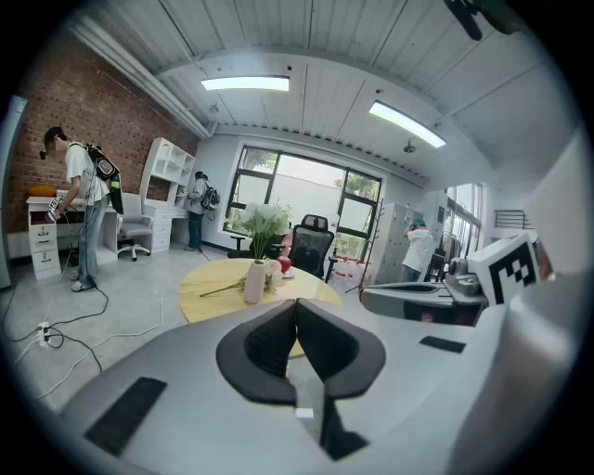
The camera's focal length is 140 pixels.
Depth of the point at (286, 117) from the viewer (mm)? Roughly 2241 mm.
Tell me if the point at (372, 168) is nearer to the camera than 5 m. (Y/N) Y.
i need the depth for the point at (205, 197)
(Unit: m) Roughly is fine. Roughly 2.45 m.
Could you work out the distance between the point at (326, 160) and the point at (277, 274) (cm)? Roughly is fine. Roughly 330 cm.
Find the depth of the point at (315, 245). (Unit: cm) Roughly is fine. Roughly 168 cm.
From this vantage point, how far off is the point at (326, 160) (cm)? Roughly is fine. Roughly 308 cm.
